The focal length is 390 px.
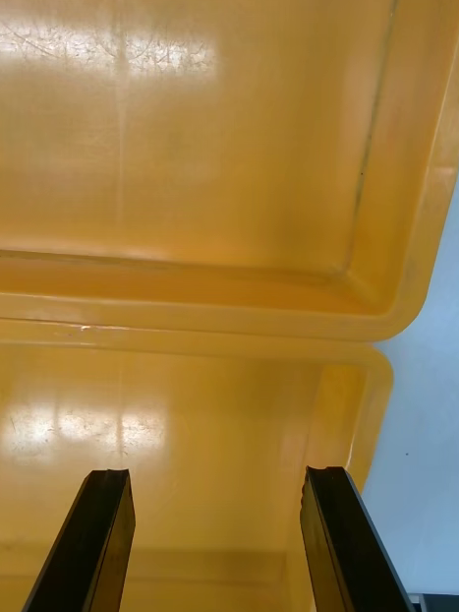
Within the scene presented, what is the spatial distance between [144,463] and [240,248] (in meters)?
0.192

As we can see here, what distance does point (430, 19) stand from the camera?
0.595 feet

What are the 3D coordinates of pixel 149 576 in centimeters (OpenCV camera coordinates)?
(-7.4, 25.1, 35.8)

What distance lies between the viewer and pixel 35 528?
335 mm

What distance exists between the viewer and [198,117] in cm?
22.8

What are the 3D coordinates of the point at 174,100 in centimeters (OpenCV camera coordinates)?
(-3.2, -12.1, 22.4)

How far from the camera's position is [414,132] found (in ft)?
0.626

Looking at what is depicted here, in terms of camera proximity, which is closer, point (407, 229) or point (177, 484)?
point (407, 229)

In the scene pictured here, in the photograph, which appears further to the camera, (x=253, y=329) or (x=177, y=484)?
(x=177, y=484)

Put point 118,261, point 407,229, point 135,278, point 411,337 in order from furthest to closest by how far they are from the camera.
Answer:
point 411,337, point 118,261, point 135,278, point 407,229

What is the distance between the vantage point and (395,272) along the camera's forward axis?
8.03 inches

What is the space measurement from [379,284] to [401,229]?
0.034 m

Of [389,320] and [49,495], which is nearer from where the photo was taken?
[389,320]

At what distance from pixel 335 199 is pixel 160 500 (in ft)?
0.912

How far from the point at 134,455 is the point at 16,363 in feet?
0.380

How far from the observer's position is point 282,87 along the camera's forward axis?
0.224 metres

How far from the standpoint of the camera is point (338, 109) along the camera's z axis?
0.230m

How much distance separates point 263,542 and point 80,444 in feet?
0.620

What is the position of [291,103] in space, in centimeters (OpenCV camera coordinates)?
(3.7, -12.0, 22.8)

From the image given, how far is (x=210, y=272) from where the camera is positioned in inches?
10.01

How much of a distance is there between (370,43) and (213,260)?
15.6 cm

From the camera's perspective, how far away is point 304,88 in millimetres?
225

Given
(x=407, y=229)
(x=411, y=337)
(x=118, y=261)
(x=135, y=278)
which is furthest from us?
(x=411, y=337)
